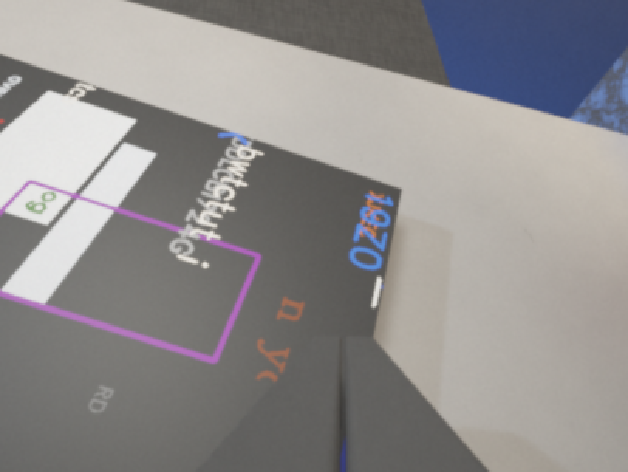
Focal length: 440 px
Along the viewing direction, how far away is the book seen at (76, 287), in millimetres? 120 mm
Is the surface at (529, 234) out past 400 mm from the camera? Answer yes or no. no
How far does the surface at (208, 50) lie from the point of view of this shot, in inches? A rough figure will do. 9 in
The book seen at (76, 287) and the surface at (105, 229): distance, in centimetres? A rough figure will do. 2 cm
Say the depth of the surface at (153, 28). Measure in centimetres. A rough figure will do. 22 cm
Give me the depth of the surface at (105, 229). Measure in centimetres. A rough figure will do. 13 cm
